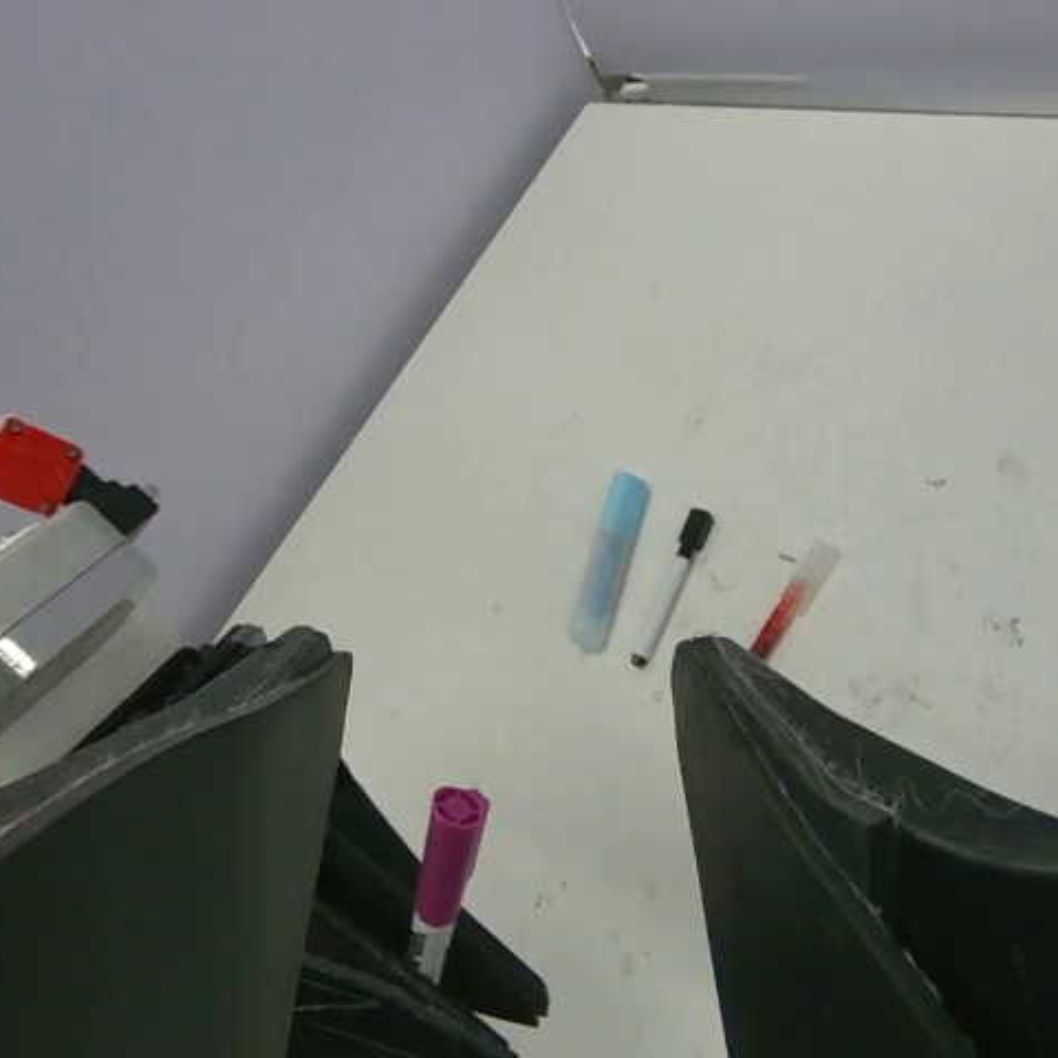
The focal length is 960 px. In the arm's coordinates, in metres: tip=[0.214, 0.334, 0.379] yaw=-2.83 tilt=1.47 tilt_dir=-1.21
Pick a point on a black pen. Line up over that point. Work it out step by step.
Black pen: pixel (671, 585)
Going straight down, the gripper lands at: (912, 974)
Gap right in the picture: about -0.092 m
Gap up in the picture: about 0.225 m
Picture right, in the arm's axes = (cos(yaw), sin(yaw)) = (cos(-2.83), sin(-2.83)) = (-0.952, -0.307)
Picture up, in the arm's axes = (-sin(yaw), cos(yaw)) = (0.307, -0.952)
Move = gap right * picture right + gap up * picture up = -0.092 * (-0.952, -0.307) + 0.225 * (0.307, -0.952) = (0.157, -0.186) m
Target = tip + move = (0.214, 0.334) + (0.157, -0.186) = (0.371, 0.148) m
Length of the move = sqrt(0.157^2 + (-0.186)^2) = 0.243 m
Already lined up (within 0.02 m)? 0.243 >= 0.02, so no
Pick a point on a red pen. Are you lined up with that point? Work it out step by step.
Red pen: pixel (794, 600)
Going straight down, the gripper lands at: (912, 974)
Gap right in the picture: about -0.022 m
Gap up in the picture: about 0.196 m
Picture right, in the arm's axes = (cos(yaw), sin(yaw)) = (cos(-2.83), sin(-2.83)) = (-0.952, -0.307)
Picture up, in the arm's axes = (-sin(yaw), cos(yaw)) = (0.307, -0.952)
Move = gap right * picture right + gap up * picture up = -0.022 * (-0.952, -0.307) + 0.196 * (0.307, -0.952) = (0.081, -0.180) m
Target = tip + move = (0.214, 0.334) + (0.081, -0.180) = (0.295, 0.154) m
Length of the move = sqrt(0.081^2 + (-0.180)^2) = 0.197 m
Lined up (within 0.02 m)? 0.197 >= 0.02, so no
